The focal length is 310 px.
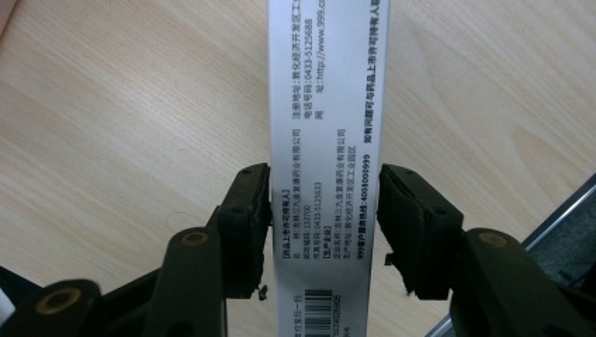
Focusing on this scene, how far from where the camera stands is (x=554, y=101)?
0.169 metres

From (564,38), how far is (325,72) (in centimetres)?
16.9

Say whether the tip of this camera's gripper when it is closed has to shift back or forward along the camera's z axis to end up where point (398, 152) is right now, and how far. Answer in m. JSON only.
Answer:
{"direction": "forward", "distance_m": 0.063}

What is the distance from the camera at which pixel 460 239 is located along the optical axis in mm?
71

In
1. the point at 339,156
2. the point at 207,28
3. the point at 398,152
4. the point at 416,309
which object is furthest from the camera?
the point at 416,309

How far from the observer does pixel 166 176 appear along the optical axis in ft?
0.578

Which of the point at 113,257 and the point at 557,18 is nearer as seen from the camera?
the point at 557,18

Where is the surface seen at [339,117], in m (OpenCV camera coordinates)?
(0.010, -0.012, 0.073)

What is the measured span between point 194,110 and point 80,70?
62mm

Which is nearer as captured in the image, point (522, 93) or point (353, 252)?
point (353, 252)

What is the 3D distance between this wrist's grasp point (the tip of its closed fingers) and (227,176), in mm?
82

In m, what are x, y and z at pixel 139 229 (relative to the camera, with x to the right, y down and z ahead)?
(-0.096, 0.037, 0.185)

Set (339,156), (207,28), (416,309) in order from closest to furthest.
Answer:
(339,156), (207,28), (416,309)

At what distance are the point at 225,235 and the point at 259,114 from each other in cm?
10.5

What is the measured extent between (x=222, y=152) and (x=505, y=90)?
0.527 ft

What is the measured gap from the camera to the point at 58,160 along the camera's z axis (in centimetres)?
17.2

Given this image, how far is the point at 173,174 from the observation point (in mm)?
176

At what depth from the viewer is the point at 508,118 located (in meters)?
0.171

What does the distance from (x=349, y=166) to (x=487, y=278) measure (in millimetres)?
37

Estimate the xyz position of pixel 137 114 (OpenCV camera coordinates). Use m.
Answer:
(-0.087, -0.030, 0.166)

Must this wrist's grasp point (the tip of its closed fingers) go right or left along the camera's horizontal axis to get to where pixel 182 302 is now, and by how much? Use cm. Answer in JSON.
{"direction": "left", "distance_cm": 2.8}

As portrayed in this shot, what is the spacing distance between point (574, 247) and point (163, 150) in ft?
4.000

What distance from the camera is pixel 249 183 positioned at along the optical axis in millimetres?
89

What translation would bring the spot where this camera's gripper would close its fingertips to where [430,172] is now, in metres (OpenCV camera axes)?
(0.070, -0.006, 0.066)

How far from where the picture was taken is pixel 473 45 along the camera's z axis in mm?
160

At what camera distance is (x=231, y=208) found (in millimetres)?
75
